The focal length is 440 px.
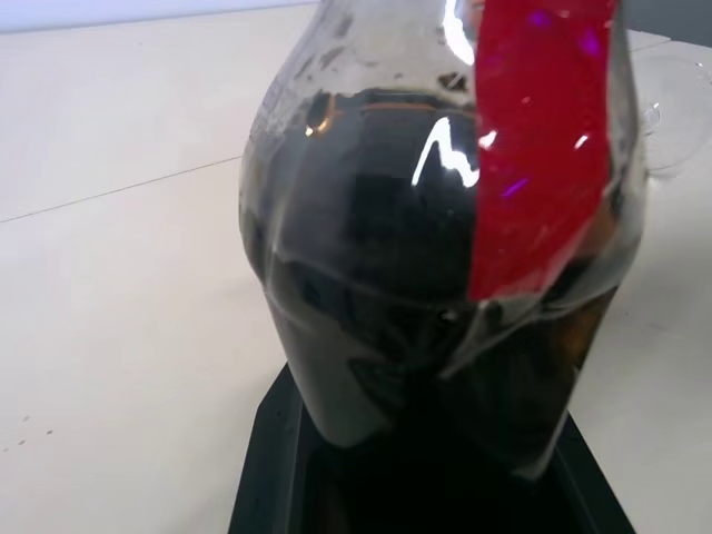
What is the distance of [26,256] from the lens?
202 millimetres

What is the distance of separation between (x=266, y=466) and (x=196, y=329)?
0.407ft

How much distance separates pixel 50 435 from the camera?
0.14 m

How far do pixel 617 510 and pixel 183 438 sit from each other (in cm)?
12.3

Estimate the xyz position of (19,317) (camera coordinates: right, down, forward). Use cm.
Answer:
(-13.3, 1.8, 17.4)

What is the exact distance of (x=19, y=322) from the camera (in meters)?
0.17

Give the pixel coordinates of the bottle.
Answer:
[446,221]

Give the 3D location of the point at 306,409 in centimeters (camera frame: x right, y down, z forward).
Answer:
(-0.7, 2.1, 6.6)

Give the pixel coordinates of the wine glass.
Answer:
[676, 116]

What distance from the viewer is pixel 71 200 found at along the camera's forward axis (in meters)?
0.24

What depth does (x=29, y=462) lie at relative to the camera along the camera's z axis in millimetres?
132

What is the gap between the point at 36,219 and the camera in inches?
8.82

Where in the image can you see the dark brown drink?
[366,257]

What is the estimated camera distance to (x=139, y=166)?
267mm

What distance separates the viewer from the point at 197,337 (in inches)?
6.67
